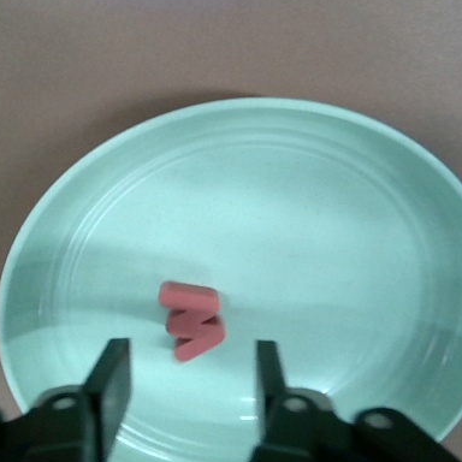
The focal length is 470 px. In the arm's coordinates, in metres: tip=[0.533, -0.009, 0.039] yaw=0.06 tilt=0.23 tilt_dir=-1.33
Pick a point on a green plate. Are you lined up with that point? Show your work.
Green plate: pixel (344, 249)
Spot straight below the gripper: (195, 313)
Error right in the picture ~ 0.063 m
Error up in the picture ~ 0.026 m
Picture right, in the arm's axes = (cos(yaw), sin(yaw)) = (cos(0.06), sin(0.06)) = (0.998, 0.060)
Picture up, in the arm's axes = (-sin(yaw), cos(yaw)) = (-0.060, 0.998)
Move = error right * picture right + error up * picture up = 0.063 * (0.998, 0.060) + 0.026 * (-0.060, 0.998) = (0.061, 0.030) m
Goal = tip + move = (0.533, -0.009) + (0.061, 0.030) = (0.594, 0.021) m
Distance to move = sqrt(0.061**2 + 0.030**2) = 0.068 m
Lined up (within 0.02 m)? 0.068 >= 0.02, so no
